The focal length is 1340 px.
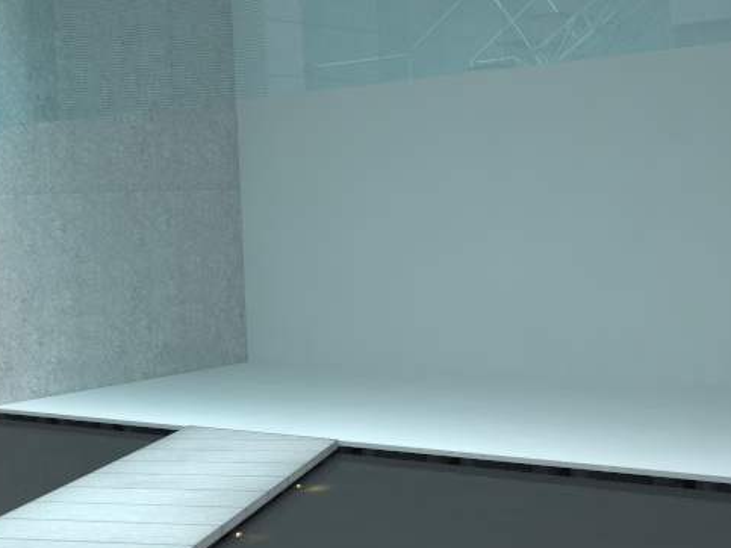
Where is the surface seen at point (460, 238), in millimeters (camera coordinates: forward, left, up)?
(8329, -578, 222)

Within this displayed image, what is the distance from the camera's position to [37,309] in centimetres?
778

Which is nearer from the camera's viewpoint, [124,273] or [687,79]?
[687,79]

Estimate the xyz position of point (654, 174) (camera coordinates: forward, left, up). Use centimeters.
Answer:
(760, -159, 55)

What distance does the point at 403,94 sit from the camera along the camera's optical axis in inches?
334

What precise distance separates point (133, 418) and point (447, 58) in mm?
2588

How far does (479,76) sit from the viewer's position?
818 centimetres

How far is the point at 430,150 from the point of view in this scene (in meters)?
8.41

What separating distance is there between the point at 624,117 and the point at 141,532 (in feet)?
14.0

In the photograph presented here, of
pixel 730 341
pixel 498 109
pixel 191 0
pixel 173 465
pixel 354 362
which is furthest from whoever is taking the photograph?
pixel 354 362

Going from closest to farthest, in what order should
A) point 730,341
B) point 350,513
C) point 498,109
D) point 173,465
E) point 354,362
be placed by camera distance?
point 350,513 → point 173,465 → point 730,341 → point 498,109 → point 354,362

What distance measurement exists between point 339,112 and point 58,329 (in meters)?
2.34

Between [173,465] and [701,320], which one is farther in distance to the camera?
[701,320]

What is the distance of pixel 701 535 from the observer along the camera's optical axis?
14.7 feet

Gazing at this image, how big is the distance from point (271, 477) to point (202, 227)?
3.93m

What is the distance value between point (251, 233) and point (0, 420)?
2.51 meters

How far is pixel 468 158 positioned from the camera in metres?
8.26

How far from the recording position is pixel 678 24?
5073 millimetres

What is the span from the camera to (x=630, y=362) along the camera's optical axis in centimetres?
777

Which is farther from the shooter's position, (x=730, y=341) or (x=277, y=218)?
(x=277, y=218)

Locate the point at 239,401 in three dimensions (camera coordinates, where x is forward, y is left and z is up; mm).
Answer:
(7396, 692, -701)

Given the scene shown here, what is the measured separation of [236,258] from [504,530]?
16.3 feet

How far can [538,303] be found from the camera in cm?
807
